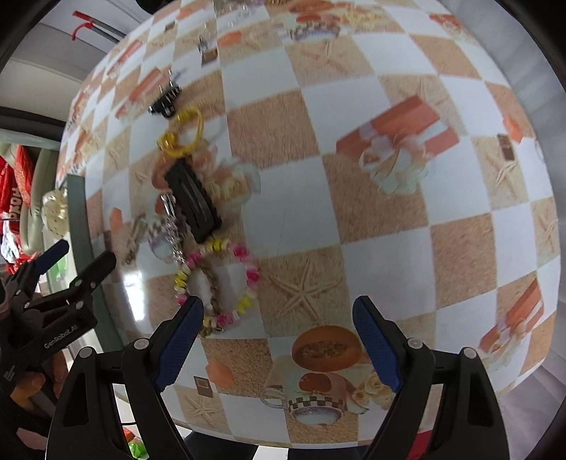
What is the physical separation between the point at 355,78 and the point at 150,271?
256 mm

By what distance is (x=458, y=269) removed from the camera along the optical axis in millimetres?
118

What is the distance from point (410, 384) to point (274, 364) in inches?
5.12

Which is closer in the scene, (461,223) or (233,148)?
(461,223)

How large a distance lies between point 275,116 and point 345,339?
6.96 inches

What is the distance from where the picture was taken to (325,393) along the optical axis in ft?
0.478

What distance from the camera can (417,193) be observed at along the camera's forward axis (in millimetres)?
126

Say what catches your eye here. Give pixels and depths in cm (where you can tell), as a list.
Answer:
- beaded bracelet (219, 280)
- black hair clip (193, 201): 16.4 cm
- yellow bracelet (184, 136)

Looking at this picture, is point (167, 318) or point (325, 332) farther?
point (167, 318)

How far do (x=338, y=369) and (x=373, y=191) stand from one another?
135 millimetres

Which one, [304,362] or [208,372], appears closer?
[304,362]

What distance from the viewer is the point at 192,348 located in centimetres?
18.0

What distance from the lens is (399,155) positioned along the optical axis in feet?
0.421

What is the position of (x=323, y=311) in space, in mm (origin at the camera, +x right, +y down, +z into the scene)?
(33, 50, 147)

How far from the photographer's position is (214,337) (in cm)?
17.2

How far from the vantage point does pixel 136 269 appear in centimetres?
19.5

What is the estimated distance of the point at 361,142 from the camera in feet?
0.443

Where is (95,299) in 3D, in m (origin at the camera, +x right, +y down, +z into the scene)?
(-0.240, 0.077, 0.205)
